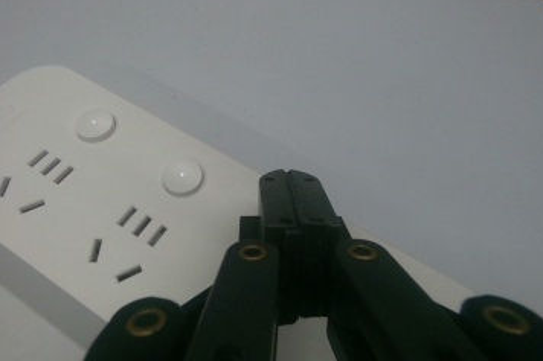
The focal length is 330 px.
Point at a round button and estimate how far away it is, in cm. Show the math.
Position in the image: (96, 122)
Opposite edges: (75, 126), (115, 126)
Apparent size = 115 − 75 = 40 px
Real size ≈ 1.5 cm
Distance from the camera = focal length × real size / apparent size = 330 × 1.5 / 40 = 12.4 cm
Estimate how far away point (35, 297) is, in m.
0.124
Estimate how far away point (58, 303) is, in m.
0.124
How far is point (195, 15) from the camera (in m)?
0.211
